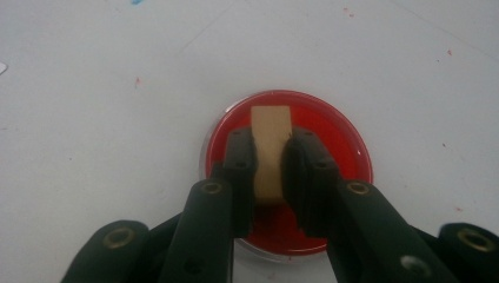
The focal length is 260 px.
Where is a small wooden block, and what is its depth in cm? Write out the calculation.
Pixel: (271, 117)
Edges: (271, 106), (271, 203)
Size in the image = 203 − 106 = 97 px
Actual size ≈ 3.6 cm
Distance from the camera = focal length × actual size / size in the image = 260 × 3.6 / 97 = 9.6 cm
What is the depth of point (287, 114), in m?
0.096
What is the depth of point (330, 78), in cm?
15.2
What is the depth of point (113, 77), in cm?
13.7
